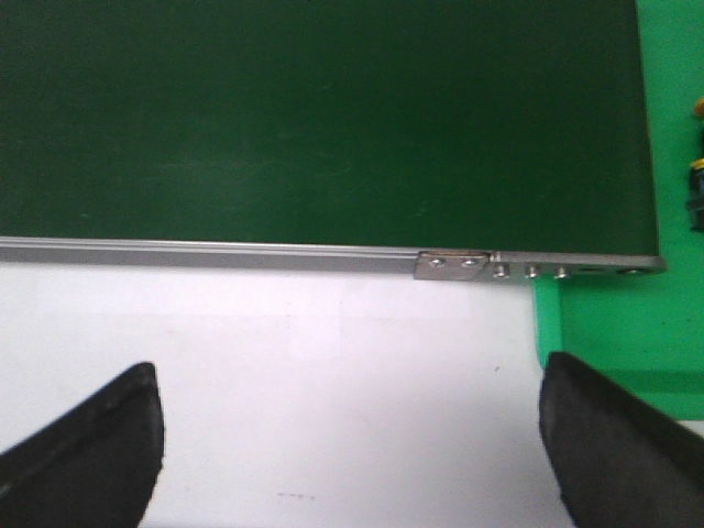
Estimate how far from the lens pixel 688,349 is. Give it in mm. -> About 305 mm.
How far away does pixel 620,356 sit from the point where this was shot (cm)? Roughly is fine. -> That's 31 cm.
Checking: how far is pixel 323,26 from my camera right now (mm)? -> Roughly 282 mm.
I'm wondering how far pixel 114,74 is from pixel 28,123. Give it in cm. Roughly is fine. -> Around 5 cm.
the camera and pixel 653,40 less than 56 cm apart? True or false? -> True
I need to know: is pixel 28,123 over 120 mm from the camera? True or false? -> True
